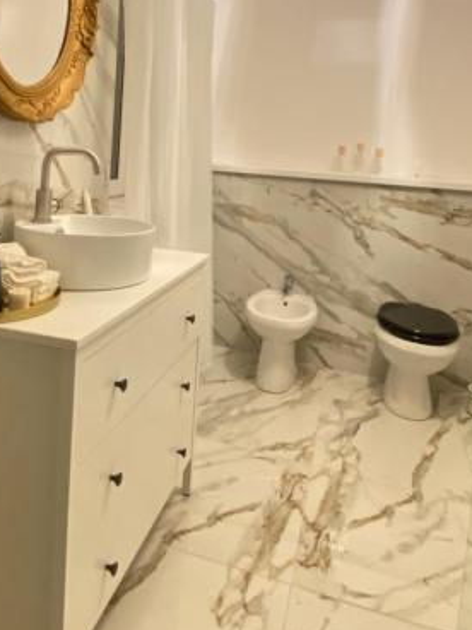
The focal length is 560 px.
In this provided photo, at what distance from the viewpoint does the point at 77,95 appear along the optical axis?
1.70 metres

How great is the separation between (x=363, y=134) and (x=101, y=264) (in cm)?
208

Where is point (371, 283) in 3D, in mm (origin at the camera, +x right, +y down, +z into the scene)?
(705, -197, 3032)

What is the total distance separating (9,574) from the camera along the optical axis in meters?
1.26

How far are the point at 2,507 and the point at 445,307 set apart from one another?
2.36 meters

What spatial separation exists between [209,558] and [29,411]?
91 cm

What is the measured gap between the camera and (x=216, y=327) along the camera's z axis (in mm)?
3314

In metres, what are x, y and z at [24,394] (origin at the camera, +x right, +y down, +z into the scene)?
(-0.42, 0.14, 1.13)

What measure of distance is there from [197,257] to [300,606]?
97 centimetres

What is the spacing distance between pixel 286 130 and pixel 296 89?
236mm

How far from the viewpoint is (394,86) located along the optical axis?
2844 millimetres

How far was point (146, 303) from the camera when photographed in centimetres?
137

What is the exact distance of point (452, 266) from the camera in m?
2.89

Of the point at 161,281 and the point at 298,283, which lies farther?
the point at 298,283

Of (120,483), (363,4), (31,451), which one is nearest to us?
(31,451)

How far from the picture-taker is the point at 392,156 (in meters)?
2.94

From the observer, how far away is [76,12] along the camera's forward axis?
1.54 m

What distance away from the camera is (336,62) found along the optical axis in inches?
113

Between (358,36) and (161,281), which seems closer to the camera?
(161,281)

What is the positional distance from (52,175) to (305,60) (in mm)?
1873

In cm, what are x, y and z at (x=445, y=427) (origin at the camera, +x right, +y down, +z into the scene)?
(92, 45, 275)

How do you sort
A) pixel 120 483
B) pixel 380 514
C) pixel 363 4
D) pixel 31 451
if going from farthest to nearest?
pixel 363 4 > pixel 380 514 > pixel 120 483 > pixel 31 451

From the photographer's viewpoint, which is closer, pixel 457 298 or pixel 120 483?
pixel 120 483
